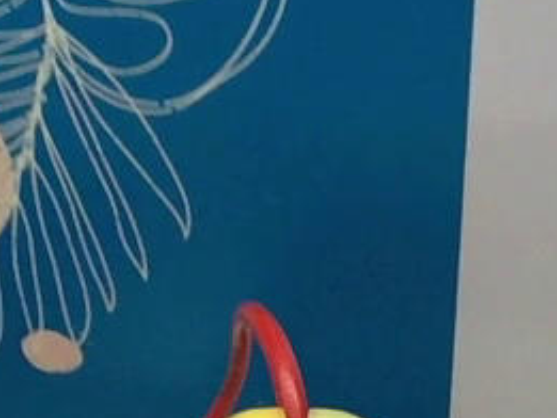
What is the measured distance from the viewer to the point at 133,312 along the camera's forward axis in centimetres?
46.1

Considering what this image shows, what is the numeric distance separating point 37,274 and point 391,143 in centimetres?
20.5

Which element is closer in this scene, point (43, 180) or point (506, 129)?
point (506, 129)

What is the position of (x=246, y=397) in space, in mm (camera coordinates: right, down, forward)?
(-18, 108, 491)

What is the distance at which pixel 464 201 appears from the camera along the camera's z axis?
38.8 centimetres

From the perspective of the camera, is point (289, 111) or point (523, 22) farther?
point (289, 111)

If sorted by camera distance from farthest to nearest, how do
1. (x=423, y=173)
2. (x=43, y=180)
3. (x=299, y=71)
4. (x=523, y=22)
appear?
(x=43, y=180) → (x=423, y=173) → (x=299, y=71) → (x=523, y=22)

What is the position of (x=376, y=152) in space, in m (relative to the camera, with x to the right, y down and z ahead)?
(0.044, -0.026, 0.377)

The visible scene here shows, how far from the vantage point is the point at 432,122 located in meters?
0.36

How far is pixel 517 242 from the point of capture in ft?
1.31

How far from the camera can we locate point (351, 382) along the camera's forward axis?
473mm

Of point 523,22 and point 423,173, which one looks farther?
point 423,173

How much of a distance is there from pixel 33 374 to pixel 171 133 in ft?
0.66

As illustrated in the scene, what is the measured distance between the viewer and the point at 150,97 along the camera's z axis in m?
0.38

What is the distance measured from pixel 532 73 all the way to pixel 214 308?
20.7 cm

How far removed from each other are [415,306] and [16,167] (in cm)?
21.0

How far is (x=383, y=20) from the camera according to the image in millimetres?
338

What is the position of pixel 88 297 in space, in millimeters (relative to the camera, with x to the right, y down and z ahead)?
(-102, 47, 458)

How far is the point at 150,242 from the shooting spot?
1.403ft

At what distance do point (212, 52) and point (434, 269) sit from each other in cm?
15.5

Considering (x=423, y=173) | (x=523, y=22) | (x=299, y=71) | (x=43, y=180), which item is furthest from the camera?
(x=43, y=180)

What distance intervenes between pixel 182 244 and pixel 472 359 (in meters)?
0.17

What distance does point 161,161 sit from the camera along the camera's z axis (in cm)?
39.6
